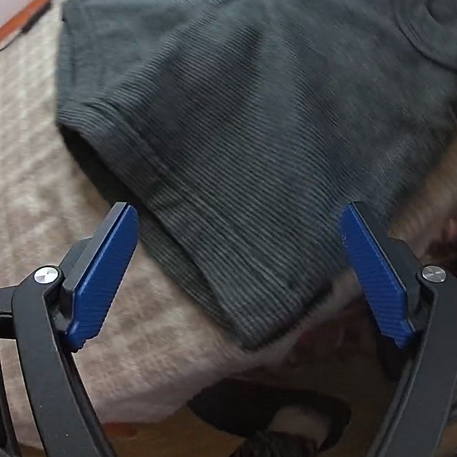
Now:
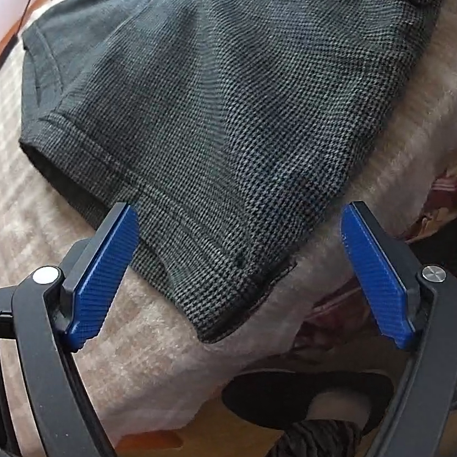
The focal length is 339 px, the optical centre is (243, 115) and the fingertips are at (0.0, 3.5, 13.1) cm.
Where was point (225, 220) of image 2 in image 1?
[277, 244]
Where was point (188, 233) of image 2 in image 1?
[235, 249]
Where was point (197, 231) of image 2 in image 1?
[245, 249]
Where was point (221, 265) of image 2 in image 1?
[274, 285]
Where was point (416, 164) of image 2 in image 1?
[437, 219]
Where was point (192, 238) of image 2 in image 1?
[240, 255]
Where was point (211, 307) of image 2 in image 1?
[261, 320]
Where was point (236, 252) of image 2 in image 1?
[289, 275]
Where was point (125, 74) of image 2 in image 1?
[183, 79]
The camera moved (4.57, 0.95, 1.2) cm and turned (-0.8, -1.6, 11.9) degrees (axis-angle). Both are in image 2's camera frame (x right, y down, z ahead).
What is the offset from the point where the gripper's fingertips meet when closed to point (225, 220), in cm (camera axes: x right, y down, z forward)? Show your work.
Match in image 1: (277, 244)
Lens distortion: small
Corrected for the turn = (277, 244) rotated by (0.8, 1.6, -11.9) degrees = (312, 228)
Parallax in x = 312 - 225 = 87 px
Pixels from centre = 312 - 243 = 69 px
Depth = (focal length * move right - pixels from centre * move ahead) / parallax = (339 * 4.57 - 69 * 1.2) / 87 = (1549.23 - 82.8) / 87 = 1466.43 / 87 = 16.9 cm
Right of the camera: about -0.9 cm
Down from the camera: about 5.4 cm
Offset = (right, down, depth) - fingertips = (-0.9, 5.4, 16.9) - (0.0, 3.5, 13.1) = (-0.9, 1.9, 3.8) cm
Between the fingers? no
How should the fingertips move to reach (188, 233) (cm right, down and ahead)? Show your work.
Match in image 1: (235, 249)
Lens distortion: small
Corrected for the turn = (235, 249) rotated by (0.8, 1.6, -11.9) degrees = (272, 242)
Parallax in x = 272 - 188 = 84 px
Pixels from centre = 272 - 243 = 29 px
Depth = (focal length * move right - pixels from centre * move ahead) / parallax = (339 * 4.57 - 29 * 1.2) / 84 = (1549.23 - 34.8) / 84 = 1514.43 / 84 = 18.0 cm
Right of the camera: about -3.1 cm
Down from the camera: about 6.6 cm
Offset = (right, down, depth) - fingertips = (-3.1, 6.6, 18.0) - (0.0, 3.5, 13.1) = (-3.1, 3.1, 4.9) cm
Between the fingers? no
